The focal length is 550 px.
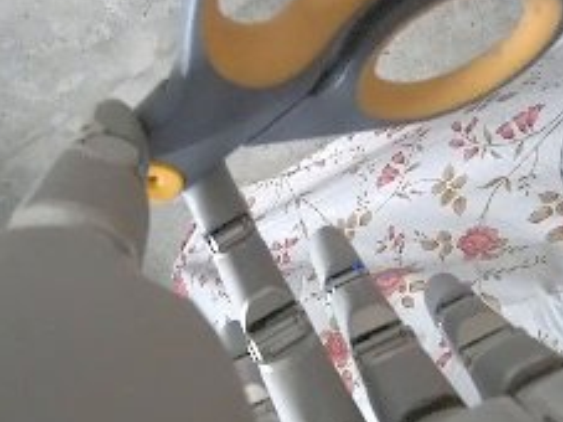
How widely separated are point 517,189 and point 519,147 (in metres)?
0.054

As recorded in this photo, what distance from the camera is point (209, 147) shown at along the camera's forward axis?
0.446 ft

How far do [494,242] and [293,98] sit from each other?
625 mm

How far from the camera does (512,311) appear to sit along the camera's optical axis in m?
0.605

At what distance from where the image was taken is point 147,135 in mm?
127

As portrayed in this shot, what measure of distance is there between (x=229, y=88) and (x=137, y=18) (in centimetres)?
95.9

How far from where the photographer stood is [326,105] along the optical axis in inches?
5.31

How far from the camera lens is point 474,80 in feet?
0.474

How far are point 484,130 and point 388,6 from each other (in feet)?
2.347

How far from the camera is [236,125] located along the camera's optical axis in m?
0.132

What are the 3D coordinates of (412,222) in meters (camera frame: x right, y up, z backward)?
(0.184, -0.019, -0.791)

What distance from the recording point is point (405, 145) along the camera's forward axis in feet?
2.856

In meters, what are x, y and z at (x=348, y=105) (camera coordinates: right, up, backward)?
(0.016, 0.022, -0.136)

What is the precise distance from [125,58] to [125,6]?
0.096 metres

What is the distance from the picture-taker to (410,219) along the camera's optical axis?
31.33 inches

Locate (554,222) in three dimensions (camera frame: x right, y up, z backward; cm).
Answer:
(31.8, -1.6, -66.4)

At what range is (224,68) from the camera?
12.0 centimetres

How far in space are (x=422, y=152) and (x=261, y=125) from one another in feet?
2.433
